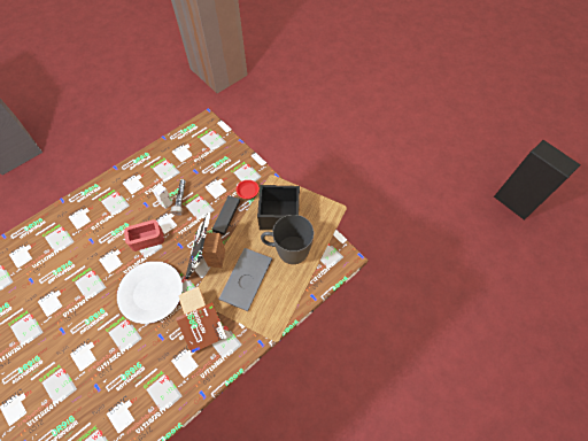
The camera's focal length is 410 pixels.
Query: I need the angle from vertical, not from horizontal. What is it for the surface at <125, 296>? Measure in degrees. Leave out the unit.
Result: 70
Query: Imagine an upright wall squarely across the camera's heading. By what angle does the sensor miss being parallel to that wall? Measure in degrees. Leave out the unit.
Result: 62
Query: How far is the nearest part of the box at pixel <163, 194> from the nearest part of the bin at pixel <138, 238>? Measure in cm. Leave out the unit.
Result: 5
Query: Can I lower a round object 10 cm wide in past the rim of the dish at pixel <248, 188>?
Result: no
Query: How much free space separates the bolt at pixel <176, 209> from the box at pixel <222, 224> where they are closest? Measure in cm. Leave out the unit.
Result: 9
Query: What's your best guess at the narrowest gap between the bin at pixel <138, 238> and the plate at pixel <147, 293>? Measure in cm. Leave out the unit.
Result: 5
